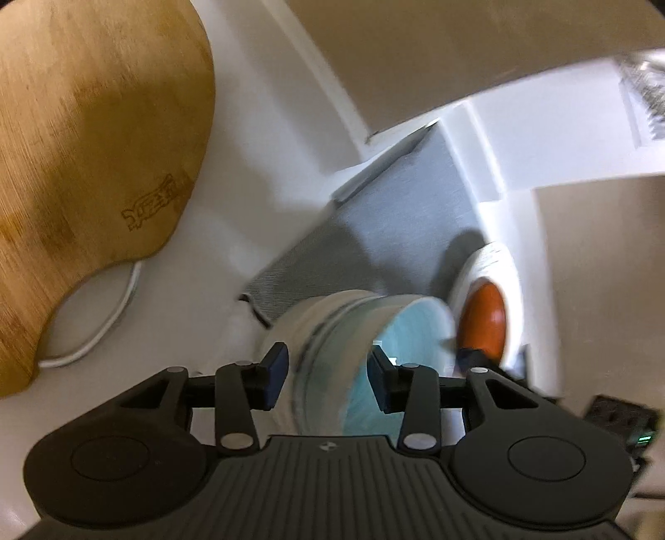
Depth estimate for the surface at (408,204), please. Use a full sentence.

The range from the camera to the surface at (408,204) is 31.5 cm.

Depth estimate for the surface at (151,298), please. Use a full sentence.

The range from the camera to the surface at (151,298) is 18.0 cm.

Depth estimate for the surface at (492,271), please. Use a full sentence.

The range from the camera to the surface at (492,271) is 40.1 cm.

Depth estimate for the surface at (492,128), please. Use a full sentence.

The range from the camera to the surface at (492,128) is 33.6 cm.

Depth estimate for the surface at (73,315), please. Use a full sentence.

The range from the camera to the surface at (73,315) is 14.6 cm.

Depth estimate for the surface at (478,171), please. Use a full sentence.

The range from the camera to the surface at (478,171) is 38.2 cm.

